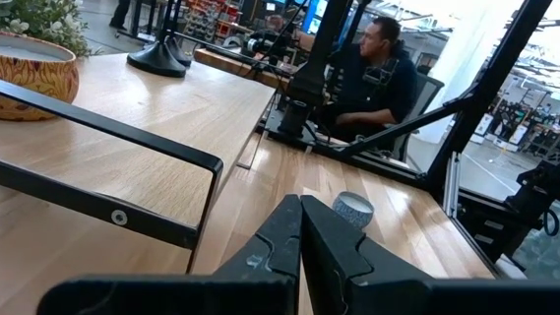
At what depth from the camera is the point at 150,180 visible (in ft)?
0.591

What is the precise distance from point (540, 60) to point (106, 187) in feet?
14.999

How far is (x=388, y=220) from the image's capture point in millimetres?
574

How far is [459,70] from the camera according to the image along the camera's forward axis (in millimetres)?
3614

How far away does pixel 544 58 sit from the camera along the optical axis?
3502mm

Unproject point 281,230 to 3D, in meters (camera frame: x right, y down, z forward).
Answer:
(0.000, 0.018, 0.077)

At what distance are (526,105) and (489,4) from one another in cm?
119.5

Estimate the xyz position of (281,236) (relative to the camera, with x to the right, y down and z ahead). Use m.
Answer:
(0.000, 0.018, 0.074)

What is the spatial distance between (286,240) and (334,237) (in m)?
0.011

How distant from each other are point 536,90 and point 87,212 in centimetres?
456.7

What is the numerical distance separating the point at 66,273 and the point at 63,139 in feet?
0.392

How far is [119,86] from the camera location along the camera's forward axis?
0.333 m

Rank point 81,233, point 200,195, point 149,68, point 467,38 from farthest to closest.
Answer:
1. point 467,38
2. point 149,68
3. point 81,233
4. point 200,195

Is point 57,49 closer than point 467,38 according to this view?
Yes

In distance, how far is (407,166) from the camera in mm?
860

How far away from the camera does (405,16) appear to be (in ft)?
12.204

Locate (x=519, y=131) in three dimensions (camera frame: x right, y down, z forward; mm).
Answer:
(2716, -297, 3674)

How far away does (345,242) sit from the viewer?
71 millimetres

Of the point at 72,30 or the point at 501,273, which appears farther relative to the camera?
the point at 501,273

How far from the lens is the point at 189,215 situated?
0.165m

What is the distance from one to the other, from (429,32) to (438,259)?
3.863 metres

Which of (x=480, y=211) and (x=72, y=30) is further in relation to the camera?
(x=480, y=211)

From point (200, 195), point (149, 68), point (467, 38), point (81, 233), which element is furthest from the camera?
point (467, 38)
